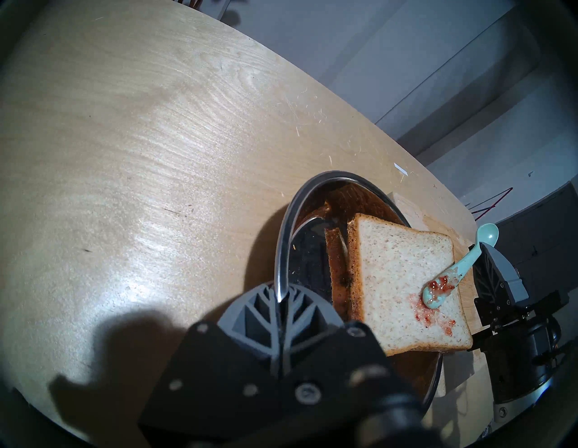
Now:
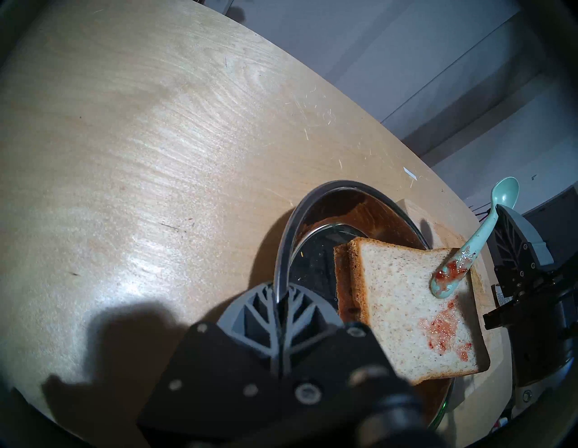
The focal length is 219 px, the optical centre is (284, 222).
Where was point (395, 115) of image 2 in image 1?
[390, 115]
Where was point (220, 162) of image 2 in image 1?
[216, 156]
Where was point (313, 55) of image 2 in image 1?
[308, 57]
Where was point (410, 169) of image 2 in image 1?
[401, 165]
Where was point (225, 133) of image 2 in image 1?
[221, 130]
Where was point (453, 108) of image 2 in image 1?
[448, 107]
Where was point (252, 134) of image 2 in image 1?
[246, 131]
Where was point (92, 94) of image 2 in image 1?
[100, 96]
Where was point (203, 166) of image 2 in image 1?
[201, 159]
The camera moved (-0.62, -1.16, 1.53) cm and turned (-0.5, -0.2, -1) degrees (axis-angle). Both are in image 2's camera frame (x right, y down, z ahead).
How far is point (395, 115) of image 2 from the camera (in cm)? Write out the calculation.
In image 1: (390, 115)
Lens distortion: too large to triangulate
Estimated depth: about 172.5 cm
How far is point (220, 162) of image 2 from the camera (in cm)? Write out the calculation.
In image 1: (216, 156)
Lens distortion: small
With the camera's turn undone = (216, 156) rotated by (0.5, 0.2, 1) degrees = (218, 153)
Parallax in y = 153 - 162 = -9 px, too small to triangulate
Estimated depth: about 15.8 cm
